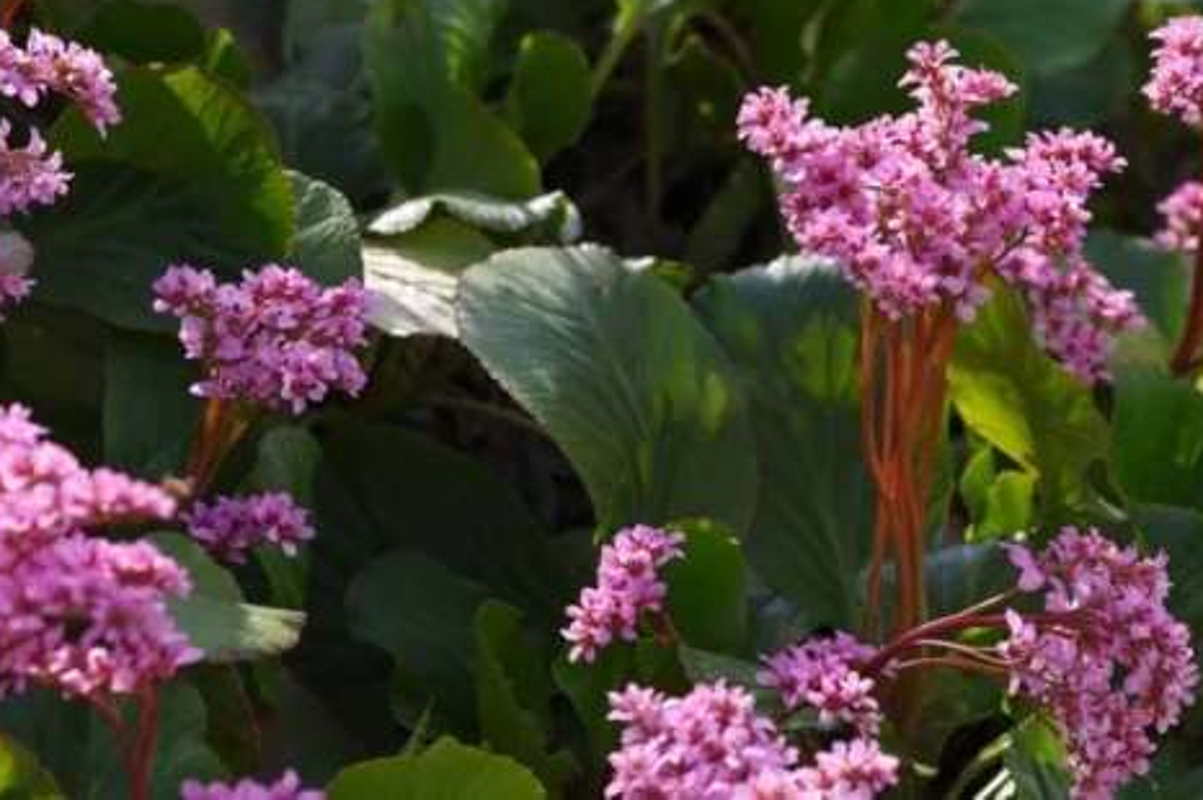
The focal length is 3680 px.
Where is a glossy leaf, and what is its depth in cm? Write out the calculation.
Position in the image: (615, 383)
Edge pixels: (489, 259), (749, 517)
Apparent size = √((749 − 489)² + (517 − 259)²) = 366 px
Actual size ≈ 14.1 cm
Depth = focal length × actual size / apparent size = 3680 × 14.1 / 366 = 141.8 cm
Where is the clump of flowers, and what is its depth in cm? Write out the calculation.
Position in the image: (938, 259)
Edge pixels: (917, 620), (933, 47)
Apparent size = √((933 − 917)² + (620 − 47)²) = 573 px
Actual size ≈ 19.3 cm
Depth = focal length × actual size / apparent size = 3680 × 19.3 / 573 = 124.0 cm
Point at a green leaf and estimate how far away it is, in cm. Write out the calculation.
Position in the image: (801, 427)
Edge pixels: (778, 261), (832, 625)
Apparent size = √((832 − 778)² + (625 − 261)²) = 368 px
Actual size ≈ 14.9 cm
Depth = focal length × actual size / apparent size = 3680 × 14.9 / 368 = 149.0 cm
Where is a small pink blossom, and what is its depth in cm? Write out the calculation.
Position in the image: (269, 334)
Edge pixels: (156, 308), (360, 362)
Apparent size = √((360 − 156)² + (362 − 308)²) = 211 px
Actual size ≈ 7.1 cm
Depth = focal length × actual size / apparent size = 3680 × 7.1 / 211 = 123.8 cm
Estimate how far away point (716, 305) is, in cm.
148.8
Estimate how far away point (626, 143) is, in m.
1.824
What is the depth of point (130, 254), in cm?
139.8
